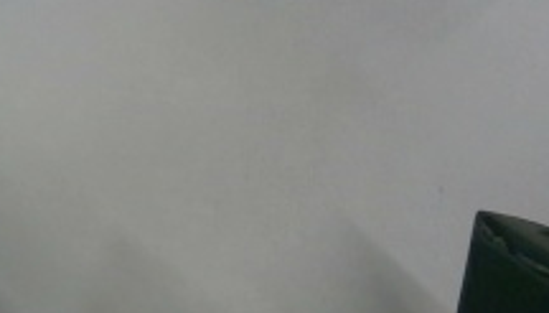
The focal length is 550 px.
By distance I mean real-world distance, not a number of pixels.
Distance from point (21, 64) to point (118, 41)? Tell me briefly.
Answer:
Close to 25 millimeters.
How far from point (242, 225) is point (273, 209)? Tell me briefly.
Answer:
Estimated: 8 millimeters.
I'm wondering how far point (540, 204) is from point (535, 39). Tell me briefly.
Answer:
The distance is about 43 millimeters.
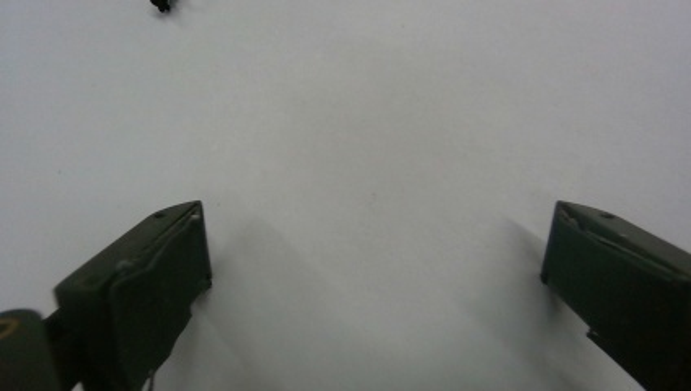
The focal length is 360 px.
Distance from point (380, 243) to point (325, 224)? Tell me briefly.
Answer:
Close to 18 millimeters.
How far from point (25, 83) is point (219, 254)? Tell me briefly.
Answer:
Estimated: 100 millimeters.
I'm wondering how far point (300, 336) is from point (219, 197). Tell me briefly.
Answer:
The distance is about 49 millimeters.
